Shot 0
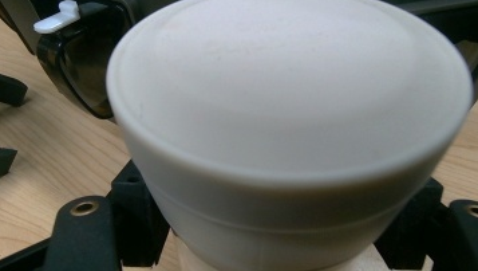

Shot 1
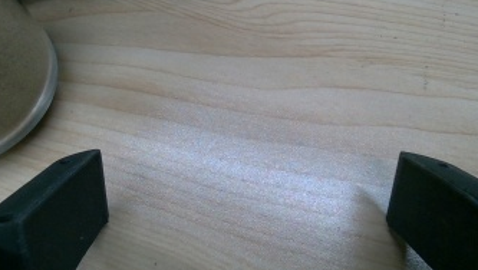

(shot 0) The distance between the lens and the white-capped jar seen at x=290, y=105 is 4.8 cm.
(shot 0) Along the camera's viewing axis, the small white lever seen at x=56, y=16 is 11.5 cm out.
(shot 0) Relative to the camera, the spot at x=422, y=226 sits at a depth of 6.9 cm.
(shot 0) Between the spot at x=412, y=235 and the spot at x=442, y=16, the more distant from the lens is the spot at x=442, y=16.
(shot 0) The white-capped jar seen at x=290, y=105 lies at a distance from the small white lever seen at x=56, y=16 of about 11.4 cm.
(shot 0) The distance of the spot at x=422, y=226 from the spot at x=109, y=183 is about 15.4 cm.
